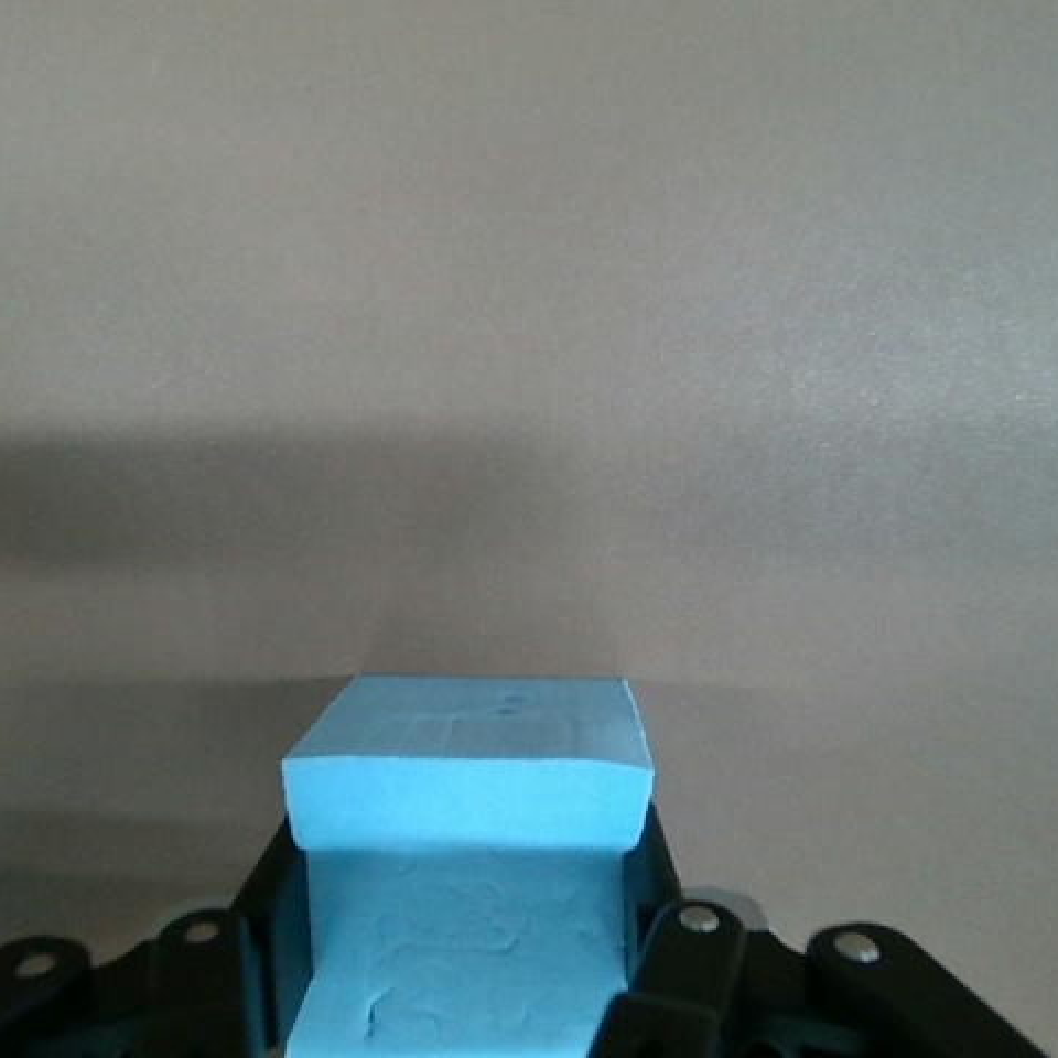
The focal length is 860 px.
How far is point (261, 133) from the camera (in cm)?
18.1
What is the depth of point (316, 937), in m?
0.136
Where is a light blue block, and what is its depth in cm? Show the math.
Position in the image: (466, 810)
Endpoints: (309, 867), (620, 867)
Apparent span = 620 - 309 = 311 px
True span ≈ 5.0 cm
Depth = focal length · true span / apparent span = 860 · 5.0 / 311 = 13.8 cm
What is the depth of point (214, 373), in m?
0.186
